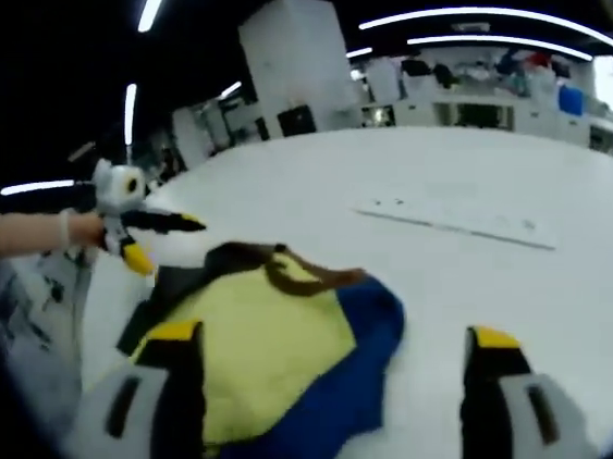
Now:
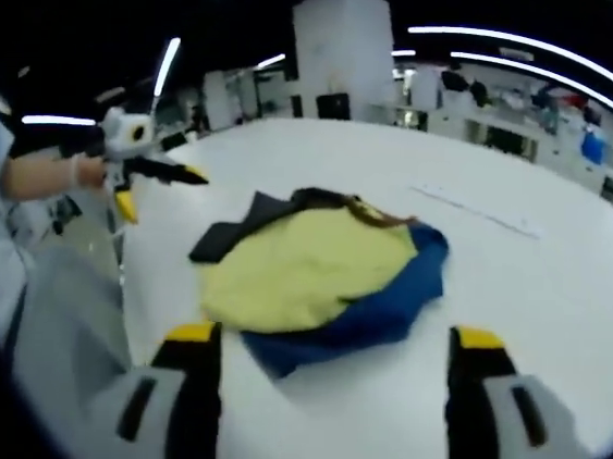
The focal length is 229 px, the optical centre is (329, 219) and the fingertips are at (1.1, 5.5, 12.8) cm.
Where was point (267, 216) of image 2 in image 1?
[175, 295]
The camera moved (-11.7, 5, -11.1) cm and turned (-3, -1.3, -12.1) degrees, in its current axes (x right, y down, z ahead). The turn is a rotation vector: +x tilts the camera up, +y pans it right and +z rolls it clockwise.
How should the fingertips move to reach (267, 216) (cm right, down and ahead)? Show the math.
Match in image 1: (175, 295)
Lens distortion: too large to triangulate
Depth by eye ≈ 35.5 cm
Right of the camera ≈ -9.9 cm
Down from the camera ≈ -0.4 cm
Offset = (right, down, depth) − fingertips = (-9.9, -0.4, 35.5) − (1.1, 5.5, 12.8) = (-11.0, -5.9, 22.7) cm
Is that point where the fingertips would close? no
